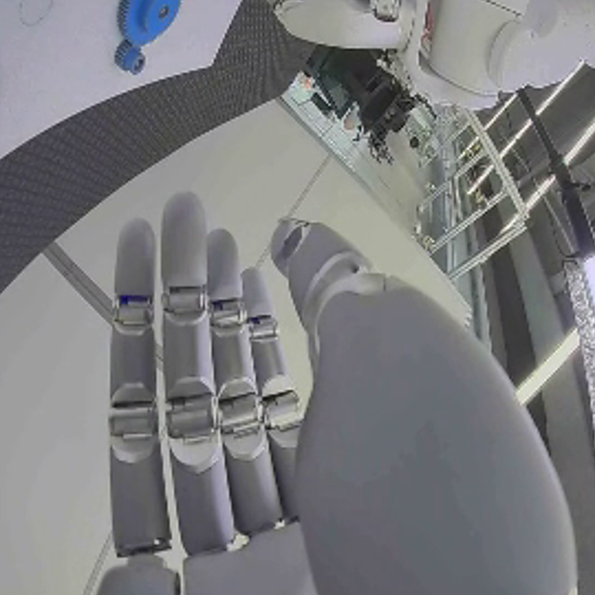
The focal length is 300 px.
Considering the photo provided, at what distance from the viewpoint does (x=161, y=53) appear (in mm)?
248

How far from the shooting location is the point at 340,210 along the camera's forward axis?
1.305 m

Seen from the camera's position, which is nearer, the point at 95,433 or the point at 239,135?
the point at 95,433

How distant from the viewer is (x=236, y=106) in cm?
52.8

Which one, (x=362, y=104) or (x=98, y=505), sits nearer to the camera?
(x=98, y=505)

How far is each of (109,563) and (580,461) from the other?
2.631 m

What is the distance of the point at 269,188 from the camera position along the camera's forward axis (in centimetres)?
128.0

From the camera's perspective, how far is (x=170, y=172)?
3.920 ft

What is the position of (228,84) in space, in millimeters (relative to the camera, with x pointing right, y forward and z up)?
(-114, 430, 269)

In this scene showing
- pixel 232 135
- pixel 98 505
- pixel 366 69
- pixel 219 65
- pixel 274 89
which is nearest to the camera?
pixel 219 65

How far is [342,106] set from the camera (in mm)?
1804

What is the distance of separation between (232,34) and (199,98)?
89 millimetres

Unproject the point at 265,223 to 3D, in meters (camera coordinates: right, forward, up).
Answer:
(-0.136, 1.248, 0.248)

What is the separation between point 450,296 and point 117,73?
1.368 m

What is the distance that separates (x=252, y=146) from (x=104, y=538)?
1372 millimetres

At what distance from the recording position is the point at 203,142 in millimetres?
1232

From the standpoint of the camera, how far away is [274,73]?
1.809ft

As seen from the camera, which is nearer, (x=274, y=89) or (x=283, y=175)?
(x=274, y=89)

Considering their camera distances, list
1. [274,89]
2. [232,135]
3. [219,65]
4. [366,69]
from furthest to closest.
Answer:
[366,69] > [232,135] > [274,89] > [219,65]

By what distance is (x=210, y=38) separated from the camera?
29.4 cm

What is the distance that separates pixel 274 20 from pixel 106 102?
27.3cm

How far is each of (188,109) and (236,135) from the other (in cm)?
99.1

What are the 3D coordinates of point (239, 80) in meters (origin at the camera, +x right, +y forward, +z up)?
(-0.101, 0.449, 0.287)
